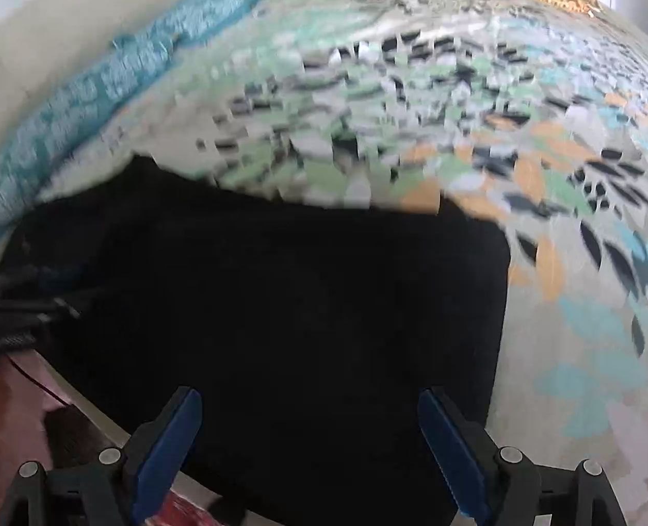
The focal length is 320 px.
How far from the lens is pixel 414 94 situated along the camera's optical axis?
0.298 metres

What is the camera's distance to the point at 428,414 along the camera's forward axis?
0.097 meters

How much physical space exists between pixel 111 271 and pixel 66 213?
0.221m

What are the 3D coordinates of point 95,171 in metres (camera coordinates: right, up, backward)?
(-0.385, 0.173, -0.428)

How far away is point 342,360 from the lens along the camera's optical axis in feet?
0.496

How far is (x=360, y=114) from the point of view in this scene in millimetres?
294

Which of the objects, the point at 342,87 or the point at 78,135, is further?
the point at 78,135

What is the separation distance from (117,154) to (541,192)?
1.853ft

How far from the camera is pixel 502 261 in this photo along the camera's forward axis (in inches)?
6.33

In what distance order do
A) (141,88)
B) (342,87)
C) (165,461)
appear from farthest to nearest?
(141,88) > (342,87) > (165,461)

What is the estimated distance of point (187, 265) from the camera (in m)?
0.211

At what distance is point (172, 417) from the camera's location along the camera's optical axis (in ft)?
0.269

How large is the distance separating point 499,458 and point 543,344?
0.334 feet

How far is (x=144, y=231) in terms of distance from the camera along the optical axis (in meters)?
0.249

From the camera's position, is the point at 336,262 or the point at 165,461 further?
the point at 336,262

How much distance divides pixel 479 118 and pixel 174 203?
0.289 metres

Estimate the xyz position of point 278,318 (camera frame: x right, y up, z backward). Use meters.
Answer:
(-0.025, -0.030, -0.172)

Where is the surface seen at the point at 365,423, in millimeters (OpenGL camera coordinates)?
(20, -73, -132)

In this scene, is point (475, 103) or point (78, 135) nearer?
point (475, 103)

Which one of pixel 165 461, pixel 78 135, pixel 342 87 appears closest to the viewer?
pixel 165 461

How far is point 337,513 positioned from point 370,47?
1.711 feet

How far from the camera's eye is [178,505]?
1.670 ft

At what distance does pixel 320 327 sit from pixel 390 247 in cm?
6.0
